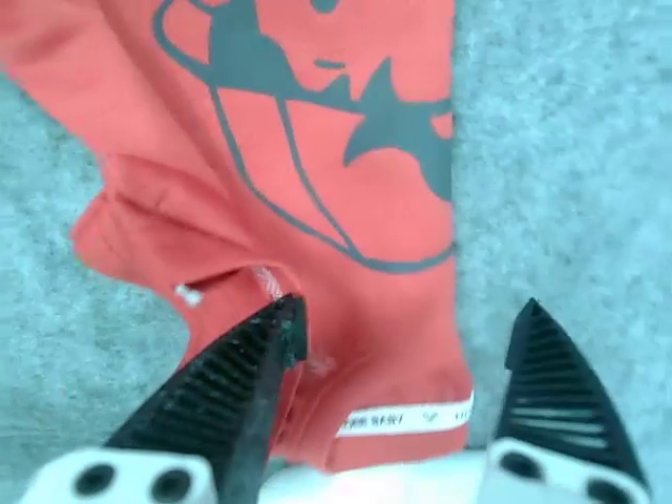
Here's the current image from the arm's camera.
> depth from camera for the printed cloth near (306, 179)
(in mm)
153 millimeters
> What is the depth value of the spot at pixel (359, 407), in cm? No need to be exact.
17 centimeters
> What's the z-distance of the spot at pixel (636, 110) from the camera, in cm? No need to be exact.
15 centimeters
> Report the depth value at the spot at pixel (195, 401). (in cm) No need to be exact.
9 centimeters
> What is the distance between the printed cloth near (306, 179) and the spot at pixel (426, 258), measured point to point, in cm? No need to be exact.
5 centimeters
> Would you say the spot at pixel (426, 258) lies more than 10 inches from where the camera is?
No
